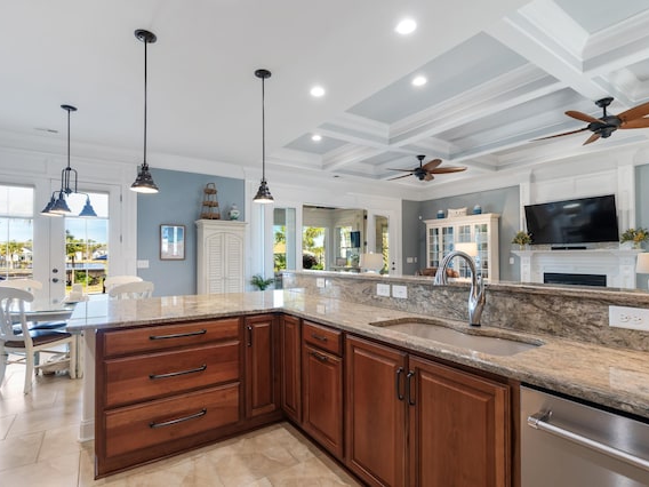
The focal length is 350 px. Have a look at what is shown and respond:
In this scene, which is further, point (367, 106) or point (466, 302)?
point (367, 106)

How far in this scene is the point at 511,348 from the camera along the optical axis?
1679mm

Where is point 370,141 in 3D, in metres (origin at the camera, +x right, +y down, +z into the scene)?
(0.65, -1.45, 4.97)

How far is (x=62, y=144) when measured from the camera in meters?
4.66

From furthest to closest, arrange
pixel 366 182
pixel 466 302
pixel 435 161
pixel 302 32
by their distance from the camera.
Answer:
pixel 366 182, pixel 435 161, pixel 302 32, pixel 466 302

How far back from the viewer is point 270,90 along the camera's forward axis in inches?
130

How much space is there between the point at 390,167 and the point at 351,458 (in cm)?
605

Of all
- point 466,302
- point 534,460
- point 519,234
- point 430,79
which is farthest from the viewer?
point 519,234

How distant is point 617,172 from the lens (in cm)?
559

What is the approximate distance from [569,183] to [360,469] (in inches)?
248

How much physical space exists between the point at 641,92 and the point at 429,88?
93.6 inches

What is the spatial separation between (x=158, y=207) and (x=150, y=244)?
0.57m

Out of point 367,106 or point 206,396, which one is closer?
point 206,396

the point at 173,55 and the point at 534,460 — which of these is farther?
the point at 173,55

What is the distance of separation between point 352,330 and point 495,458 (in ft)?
2.77

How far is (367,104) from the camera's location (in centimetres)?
426

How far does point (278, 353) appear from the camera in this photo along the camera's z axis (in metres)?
2.52

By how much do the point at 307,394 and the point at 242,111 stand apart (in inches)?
116

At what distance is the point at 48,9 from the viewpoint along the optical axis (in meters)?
2.17

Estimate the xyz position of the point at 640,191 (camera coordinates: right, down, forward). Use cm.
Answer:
(475, -78, 538)

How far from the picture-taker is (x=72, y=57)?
8.81ft

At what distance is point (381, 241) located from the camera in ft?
27.2

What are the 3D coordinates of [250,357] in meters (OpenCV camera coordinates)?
(-0.51, 0.78, 2.41)
